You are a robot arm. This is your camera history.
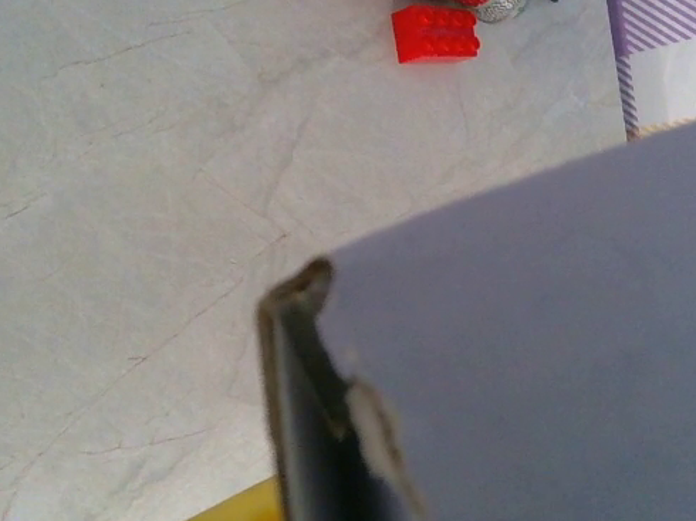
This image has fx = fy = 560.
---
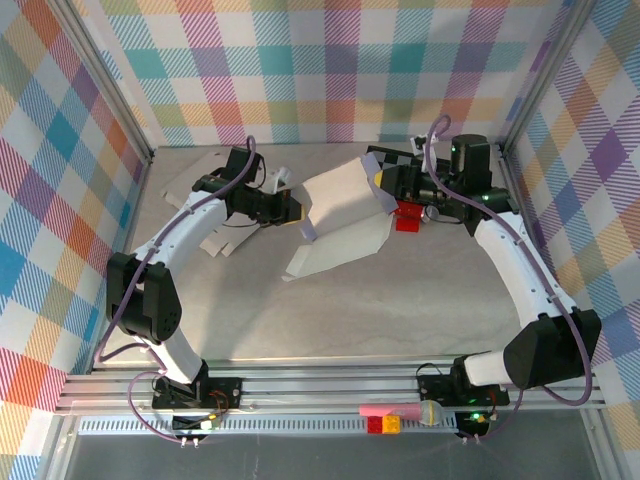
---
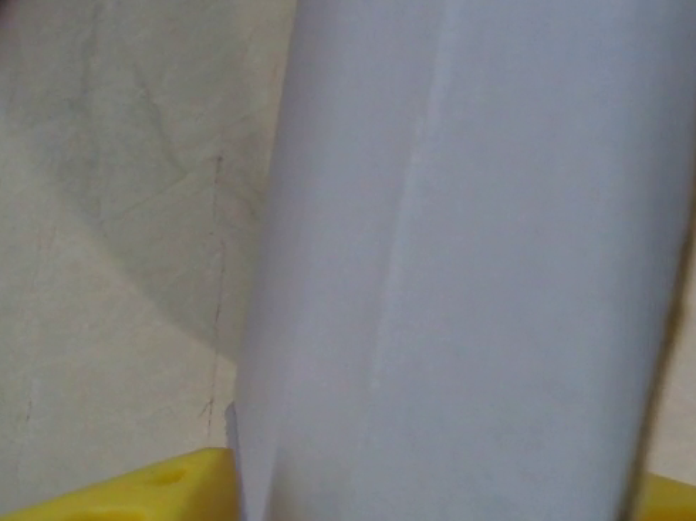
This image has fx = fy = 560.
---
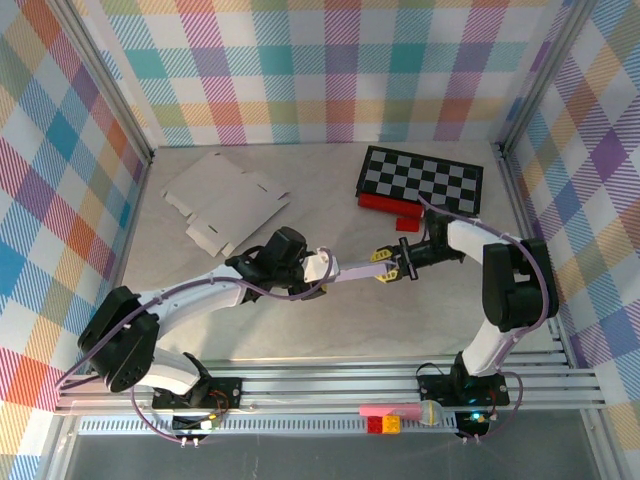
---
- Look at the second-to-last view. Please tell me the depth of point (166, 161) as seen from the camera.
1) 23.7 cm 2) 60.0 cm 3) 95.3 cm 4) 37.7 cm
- 1
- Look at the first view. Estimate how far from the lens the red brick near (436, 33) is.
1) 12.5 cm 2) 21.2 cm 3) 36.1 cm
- 3
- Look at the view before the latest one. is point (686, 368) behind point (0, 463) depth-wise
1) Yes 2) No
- 2
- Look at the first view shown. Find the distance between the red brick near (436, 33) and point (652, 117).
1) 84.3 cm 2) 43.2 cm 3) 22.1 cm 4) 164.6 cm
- 2
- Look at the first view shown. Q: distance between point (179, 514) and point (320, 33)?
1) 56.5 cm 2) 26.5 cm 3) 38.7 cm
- 2
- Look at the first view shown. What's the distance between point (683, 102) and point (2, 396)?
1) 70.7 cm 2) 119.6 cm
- 1
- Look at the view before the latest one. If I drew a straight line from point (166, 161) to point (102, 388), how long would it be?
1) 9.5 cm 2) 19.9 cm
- 1
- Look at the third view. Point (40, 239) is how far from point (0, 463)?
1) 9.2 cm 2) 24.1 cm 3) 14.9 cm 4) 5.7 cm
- 1
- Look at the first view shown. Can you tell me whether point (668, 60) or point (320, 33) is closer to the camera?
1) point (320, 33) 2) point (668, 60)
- 1
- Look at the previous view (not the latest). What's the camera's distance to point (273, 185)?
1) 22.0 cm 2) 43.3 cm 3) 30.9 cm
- 1
